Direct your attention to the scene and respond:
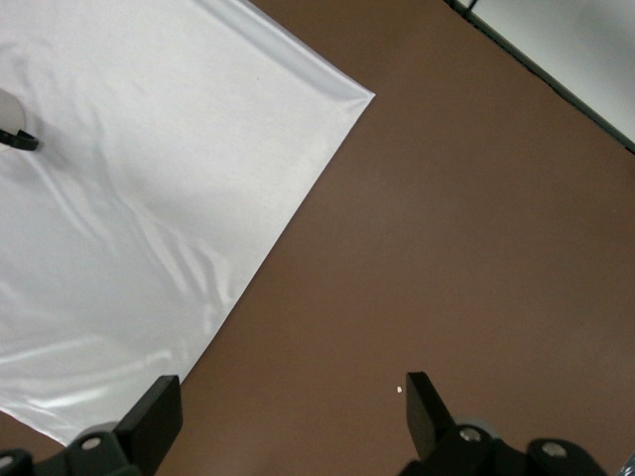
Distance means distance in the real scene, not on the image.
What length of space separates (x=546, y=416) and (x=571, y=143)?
45.9cm

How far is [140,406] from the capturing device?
0.124 metres

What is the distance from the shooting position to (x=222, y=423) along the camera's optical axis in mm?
606

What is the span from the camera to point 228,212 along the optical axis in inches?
22.17

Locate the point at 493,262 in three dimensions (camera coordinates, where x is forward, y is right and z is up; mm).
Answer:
(610, 277, -36)

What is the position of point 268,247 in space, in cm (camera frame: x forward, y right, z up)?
(57.4, -7.7, -1.2)

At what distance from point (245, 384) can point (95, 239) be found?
0.312 meters

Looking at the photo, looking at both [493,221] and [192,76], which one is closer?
[192,76]

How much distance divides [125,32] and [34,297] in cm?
40.0

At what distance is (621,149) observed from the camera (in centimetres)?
60.4

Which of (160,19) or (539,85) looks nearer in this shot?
(160,19)

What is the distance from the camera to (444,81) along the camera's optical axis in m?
0.567

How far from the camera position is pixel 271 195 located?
0.565m

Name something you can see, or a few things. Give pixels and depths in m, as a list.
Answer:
- cloth [148, 178]: 0.547 m

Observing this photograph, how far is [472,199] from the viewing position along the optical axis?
0.594 meters

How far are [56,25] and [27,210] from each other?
0.838 ft

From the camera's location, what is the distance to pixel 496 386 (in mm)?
639
